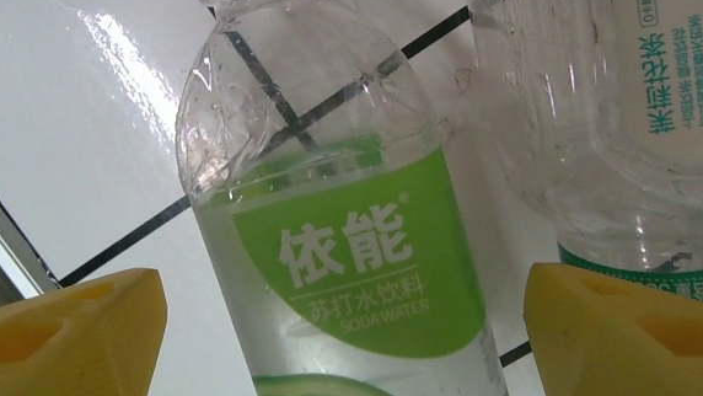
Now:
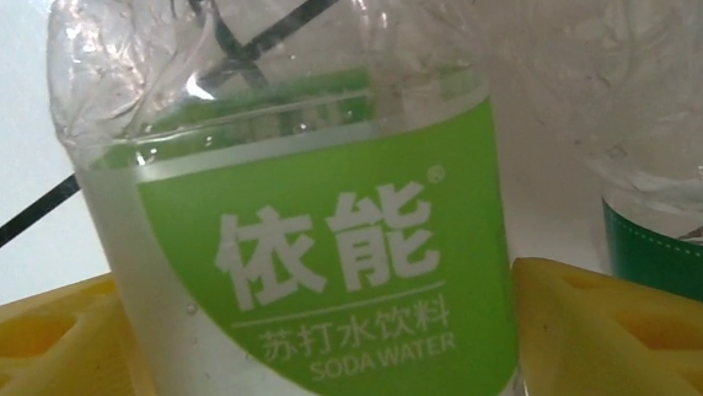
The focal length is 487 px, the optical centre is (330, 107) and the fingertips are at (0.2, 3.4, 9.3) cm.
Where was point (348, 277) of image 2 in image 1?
[358, 264]
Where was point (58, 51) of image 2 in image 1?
[181, 140]
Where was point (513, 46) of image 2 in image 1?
[490, 122]
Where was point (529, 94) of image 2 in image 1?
[499, 157]
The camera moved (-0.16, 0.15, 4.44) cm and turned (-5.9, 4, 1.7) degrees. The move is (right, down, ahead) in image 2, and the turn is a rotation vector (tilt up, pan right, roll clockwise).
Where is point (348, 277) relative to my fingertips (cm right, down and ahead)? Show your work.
Same point in image 1: (358, 264)
Lens distortion: small
Corrected for the turn = (358, 264) rotated by (5.9, -4, -1.7) degrees = (327, 210)
Disparity in y = 210 - 277 = -67 px
Pixels from centre = 210 - 107 = 103 px
Depth = (focal length * move down - pixels from centre * move ahead) / disparity = (487 * 0.15 - 103 * 4.44) / (-67) = (73.05 - 457.32) / (-67) = -384.27 / (-67) = 5.7 cm
Right of the camera = (x - centre x) * depth / focal length = (348 - 330) * 5.7 / 487 = 0.2 cm
Down from the camera = (y - centre y) * depth / focal length = (277 - 107) * 5.7 / 487 = 2.0 cm
From the fingertips = (right, down, depth) - fingertips = (0.2, 2.0, 5.7) - (0.2, 3.4, 9.3) = (0.0, -1.4, -3.6) cm
Would the fingertips close on that exact spot? no
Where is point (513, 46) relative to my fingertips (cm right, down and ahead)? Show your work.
Same point in image 1: (490, 122)
Lens distortion: small
Corrected for the turn = (490, 122) rotated by (5.9, -4, -1.7) degrees = (453, 68)
Disparity in x = 453 - 513 = -60 px
Pixels from centre = 453 - 330 = 123 px
Depth = (focal length * move right - pixels from centre * move ahead) / disparity = (487 * (-0.16) - 123 * 4.44) / (-60) = (-77.92 - 546.12) / (-60) = -624.04 / (-60) = 10.4 cm
Right of the camera = (x - centre x) * depth / focal length = (513 - 330) * 10.4 / 487 = 3.9 cm
Down from the camera = (y - centre y) * depth / focal length = (46 - 107) * 10.4 / 487 = -1.3 cm
From the fingertips = (right, down, depth) - fingertips = (3.9, -1.3, 10.4) - (0.2, 3.4, 9.3) = (3.7, -4.7, 1.1) cm
Would the fingertips close on that exact spot? no
